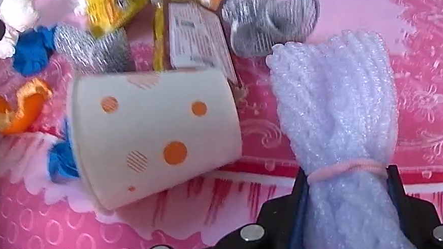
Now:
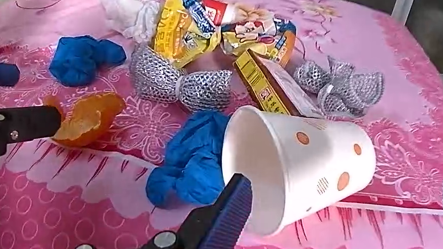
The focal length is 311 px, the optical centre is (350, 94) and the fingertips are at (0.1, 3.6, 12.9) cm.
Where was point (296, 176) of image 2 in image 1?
[92, 153]
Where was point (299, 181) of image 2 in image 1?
[97, 158]
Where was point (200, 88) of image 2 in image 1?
[101, 53]
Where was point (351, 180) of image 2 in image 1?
[190, 150]
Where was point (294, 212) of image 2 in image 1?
[114, 193]
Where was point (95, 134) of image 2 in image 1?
[27, 118]
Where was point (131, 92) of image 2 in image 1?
[71, 69]
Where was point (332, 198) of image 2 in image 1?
[168, 174]
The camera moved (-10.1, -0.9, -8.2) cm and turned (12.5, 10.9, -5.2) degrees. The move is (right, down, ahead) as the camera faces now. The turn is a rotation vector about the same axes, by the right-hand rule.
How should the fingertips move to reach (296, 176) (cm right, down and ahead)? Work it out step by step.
In image 1: (92, 153)
Lens distortion: too large to triangulate
Depth by eye ~ 14.9 cm
Right of the camera ~ -2.7 cm
Down from the camera ~ 4.1 cm
From the fingertips = (right, down, depth) - fingertips = (-2.7, 4.1, 14.9) - (0.1, 3.6, 12.9) = (-2.8, 0.5, 2.0) cm
Would closing now pinch that exact spot? no
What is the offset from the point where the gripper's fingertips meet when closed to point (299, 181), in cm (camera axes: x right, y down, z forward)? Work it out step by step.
In image 1: (97, 158)
Lens distortion: too large to triangulate
Depth by eye ~ 15.0 cm
Right of the camera ~ -2.6 cm
Down from the camera ~ 4.3 cm
From the fingertips = (right, down, depth) - fingertips = (-2.6, 4.3, 15.0) - (0.1, 3.6, 12.9) = (-2.7, 0.7, 2.1) cm
Would closing now pinch that exact spot? no
